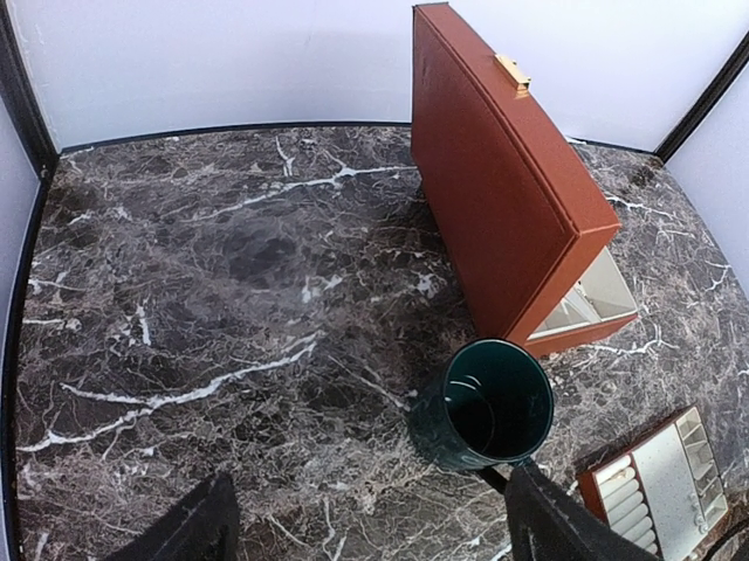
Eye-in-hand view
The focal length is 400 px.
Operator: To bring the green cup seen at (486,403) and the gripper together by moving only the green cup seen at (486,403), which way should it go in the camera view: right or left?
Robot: Left.
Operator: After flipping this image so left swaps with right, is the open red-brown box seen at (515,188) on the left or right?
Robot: Left.
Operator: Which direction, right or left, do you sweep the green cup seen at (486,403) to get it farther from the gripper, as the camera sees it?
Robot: Right.
